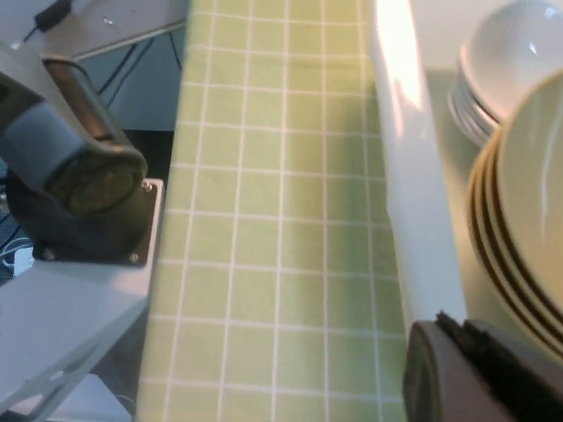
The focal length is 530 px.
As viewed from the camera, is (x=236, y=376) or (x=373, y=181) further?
(x=373, y=181)

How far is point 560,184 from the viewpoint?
1.378ft

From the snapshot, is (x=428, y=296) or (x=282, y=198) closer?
(x=428, y=296)

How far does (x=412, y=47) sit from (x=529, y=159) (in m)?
0.119

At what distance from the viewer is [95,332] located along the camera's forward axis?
442mm

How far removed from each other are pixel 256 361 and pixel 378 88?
0.741 feet

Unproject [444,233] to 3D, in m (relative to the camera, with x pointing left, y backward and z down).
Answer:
(-0.098, -0.324, 0.014)

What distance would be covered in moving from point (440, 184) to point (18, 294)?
35.1 cm

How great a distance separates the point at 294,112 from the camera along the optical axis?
0.525 m

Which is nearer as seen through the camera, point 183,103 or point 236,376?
point 236,376

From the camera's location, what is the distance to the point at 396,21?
0.417 m

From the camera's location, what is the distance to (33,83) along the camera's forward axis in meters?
0.322

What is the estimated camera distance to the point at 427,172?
1.146 feet

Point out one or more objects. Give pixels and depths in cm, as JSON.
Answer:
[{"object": "green table", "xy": [270, 234], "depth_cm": 46.1}, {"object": "bowls", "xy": [556, 194], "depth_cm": 41.9}]

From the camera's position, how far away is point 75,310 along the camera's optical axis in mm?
442

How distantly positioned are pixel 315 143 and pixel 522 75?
19.1 cm

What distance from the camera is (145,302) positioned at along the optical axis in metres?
0.444

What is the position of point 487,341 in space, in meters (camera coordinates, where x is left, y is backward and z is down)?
(-0.037, -0.098, 0.024)
